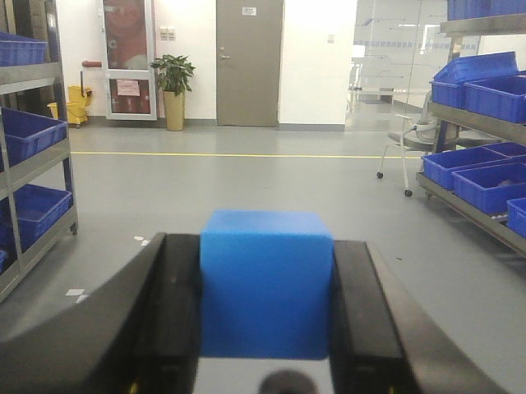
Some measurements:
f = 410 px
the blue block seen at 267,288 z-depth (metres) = 0.100
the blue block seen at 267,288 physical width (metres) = 0.031
